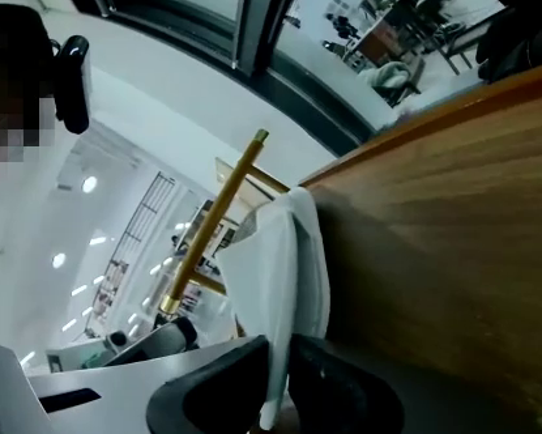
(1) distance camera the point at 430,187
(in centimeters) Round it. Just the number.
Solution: 11
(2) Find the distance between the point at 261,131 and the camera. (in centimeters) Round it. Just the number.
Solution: 39
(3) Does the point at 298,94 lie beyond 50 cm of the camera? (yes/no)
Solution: yes
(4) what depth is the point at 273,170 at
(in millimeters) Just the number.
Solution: 786
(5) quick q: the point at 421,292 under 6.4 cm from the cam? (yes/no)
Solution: no
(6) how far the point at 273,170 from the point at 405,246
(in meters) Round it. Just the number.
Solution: 0.71
